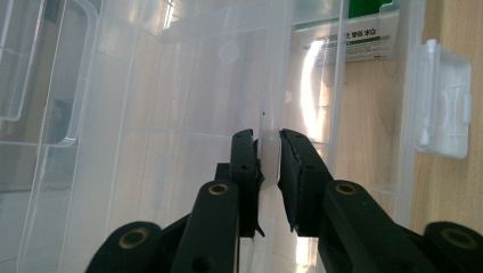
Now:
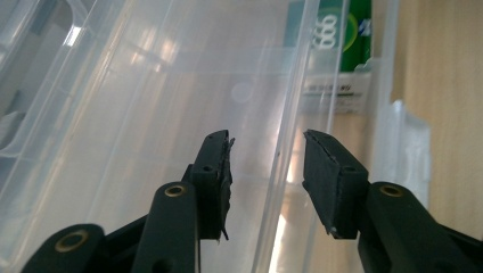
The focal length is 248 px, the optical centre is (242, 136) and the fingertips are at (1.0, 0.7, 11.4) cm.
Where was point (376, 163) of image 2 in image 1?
[407, 111]
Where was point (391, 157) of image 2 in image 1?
[424, 103]
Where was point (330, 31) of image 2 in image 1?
out of view
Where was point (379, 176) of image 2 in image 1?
[411, 126]
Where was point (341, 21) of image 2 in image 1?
out of view
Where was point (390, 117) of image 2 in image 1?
[422, 59]
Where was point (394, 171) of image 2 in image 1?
[428, 117]
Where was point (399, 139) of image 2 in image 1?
[433, 82]
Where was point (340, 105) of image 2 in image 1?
[365, 51]
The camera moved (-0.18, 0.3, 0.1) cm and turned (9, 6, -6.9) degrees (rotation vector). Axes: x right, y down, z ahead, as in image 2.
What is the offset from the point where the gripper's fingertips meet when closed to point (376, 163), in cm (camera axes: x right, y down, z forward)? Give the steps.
In image 1: (407, 111)
Lens distortion: small
With the camera's turn undone = (407, 111) rotated by (-9, -6, 6.9) degrees = (372, 168)
Disparity in y = 168 − 163 = 5 px, too small to triangulate
Estimated depth ≈ 15.4 cm
Right of the camera = (x − centre x) × depth / focal length = (376 − 242) × 15.4 / 248 = 8.3 cm
Down from the camera = (y − centre y) × depth / focal length = (163 − 136) × 15.4 / 248 = 1.7 cm
From the fingertips = (right, down, depth) − fingertips = (8.3, 1.7, 15.4) − (1.0, 0.7, 11.4) = (7.3, 1.0, 4.0) cm
Between the fingers? no
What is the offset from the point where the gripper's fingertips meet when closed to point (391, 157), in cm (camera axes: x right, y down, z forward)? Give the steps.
In image 1: (424, 103)
Lens distortion: small
With the camera's turn undone = (424, 103) rotated by (-9, -6, 6.9) degrees = (387, 162)
Disparity in y = 162 − 157 = 5 px, too small to triangulate
Estimated depth ≈ 15.2 cm
Right of the camera = (x − centre x) × depth / focal length = (391 − 242) × 15.2 / 248 = 9.1 cm
Down from the camera = (y − centre y) × depth / focal length = (157 − 136) × 15.2 / 248 = 1.3 cm
From the fingertips = (right, down, depth) − fingertips = (9.1, 1.3, 15.2) − (1.0, 0.7, 11.4) = (8.1, 0.6, 3.8) cm
Between the fingers? no
